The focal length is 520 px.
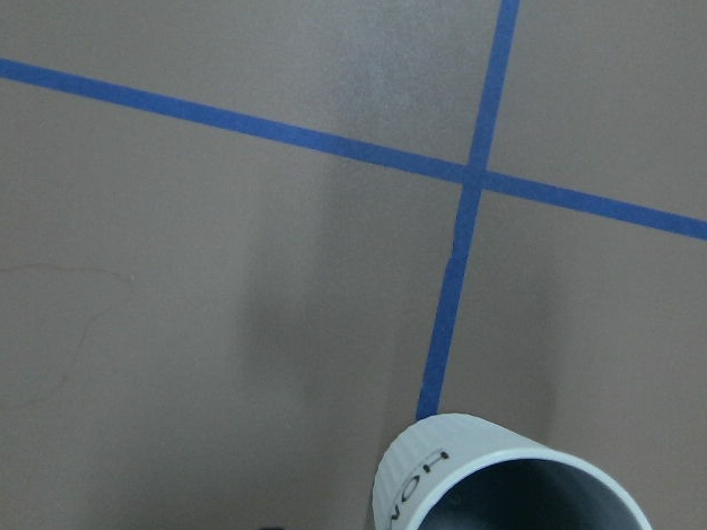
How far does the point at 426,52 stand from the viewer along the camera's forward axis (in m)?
0.28

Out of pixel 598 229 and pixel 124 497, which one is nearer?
pixel 124 497

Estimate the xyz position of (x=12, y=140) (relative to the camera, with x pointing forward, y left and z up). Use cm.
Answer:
(25.9, 16.9, 6.2)

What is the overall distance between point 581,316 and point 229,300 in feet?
0.57

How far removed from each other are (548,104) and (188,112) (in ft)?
0.61

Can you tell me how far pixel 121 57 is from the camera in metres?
0.27

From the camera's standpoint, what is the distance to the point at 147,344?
9.83 inches

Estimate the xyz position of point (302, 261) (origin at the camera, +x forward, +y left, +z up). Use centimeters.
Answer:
(25.8, 2.5, 0.2)

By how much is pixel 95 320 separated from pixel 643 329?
269 mm

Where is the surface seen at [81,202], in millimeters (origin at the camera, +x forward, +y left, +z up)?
(257, 133, 30)

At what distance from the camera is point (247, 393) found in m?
0.25

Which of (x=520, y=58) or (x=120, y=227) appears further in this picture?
(x=520, y=58)

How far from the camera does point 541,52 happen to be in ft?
0.91

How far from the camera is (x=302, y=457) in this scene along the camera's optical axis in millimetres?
246

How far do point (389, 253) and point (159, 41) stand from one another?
0.528 feet

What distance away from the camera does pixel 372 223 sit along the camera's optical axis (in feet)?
0.86

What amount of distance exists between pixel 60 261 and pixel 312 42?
167 millimetres

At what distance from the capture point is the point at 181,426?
246mm

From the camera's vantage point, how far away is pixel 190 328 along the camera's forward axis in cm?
25.1

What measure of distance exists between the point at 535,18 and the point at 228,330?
230 mm

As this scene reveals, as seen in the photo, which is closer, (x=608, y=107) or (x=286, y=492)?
(x=286, y=492)
